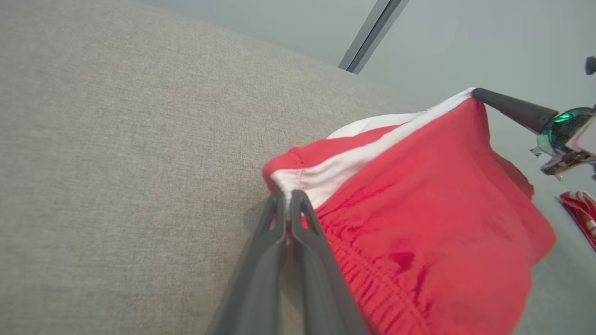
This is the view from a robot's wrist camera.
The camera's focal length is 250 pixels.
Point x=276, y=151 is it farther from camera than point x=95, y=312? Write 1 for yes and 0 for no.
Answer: 1
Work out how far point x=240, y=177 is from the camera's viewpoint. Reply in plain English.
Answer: Roughly 15.1 centimetres from the viewpoint.
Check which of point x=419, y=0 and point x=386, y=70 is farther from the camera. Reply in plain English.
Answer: Farther: point x=386, y=70
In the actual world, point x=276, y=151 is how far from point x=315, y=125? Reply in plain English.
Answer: It comes to 5.7 centimetres.
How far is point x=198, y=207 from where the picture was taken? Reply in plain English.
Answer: Estimated at 12.9 centimetres.
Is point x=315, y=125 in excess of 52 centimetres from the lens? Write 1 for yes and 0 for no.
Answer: 0
